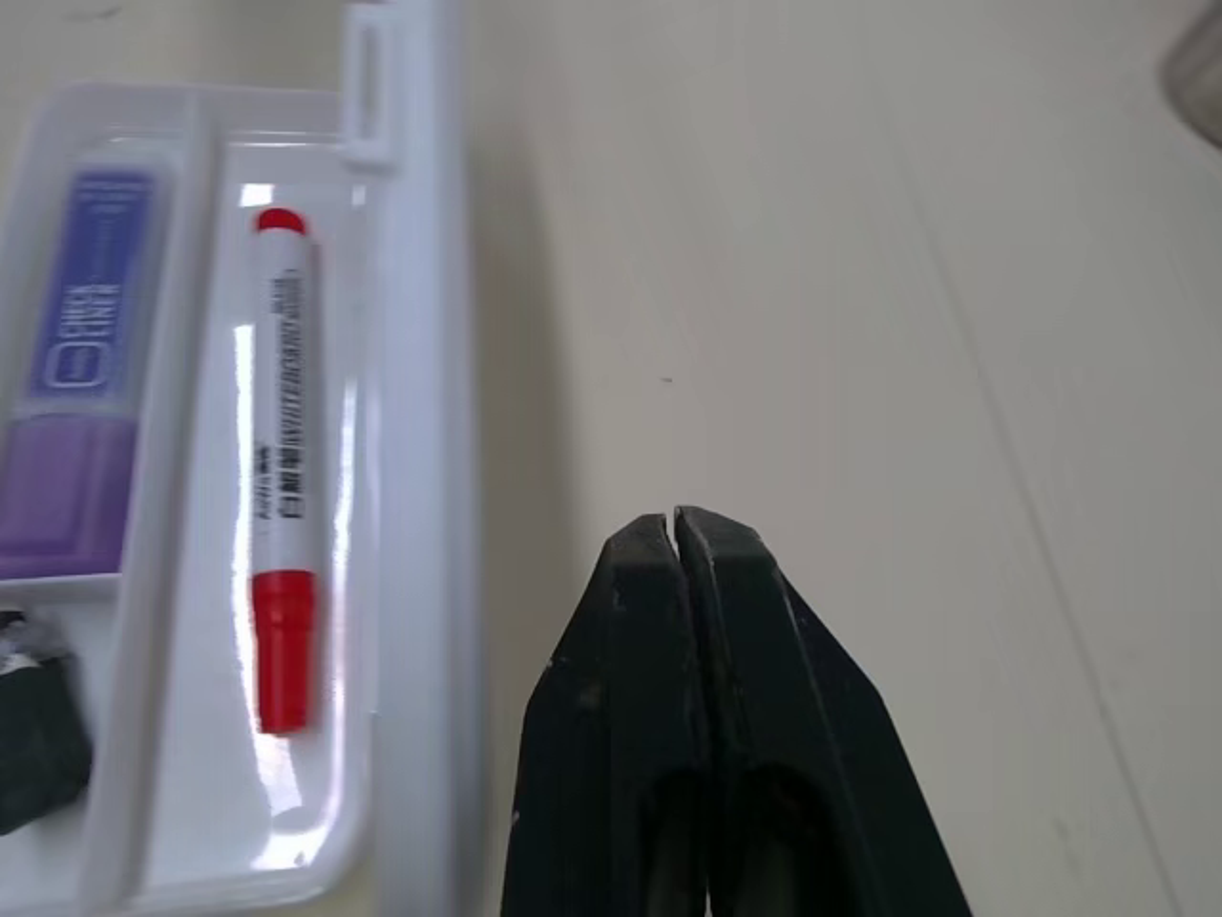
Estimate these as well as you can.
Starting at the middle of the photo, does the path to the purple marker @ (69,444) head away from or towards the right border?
away from
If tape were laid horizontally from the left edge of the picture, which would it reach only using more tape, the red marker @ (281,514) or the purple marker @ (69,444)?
the red marker
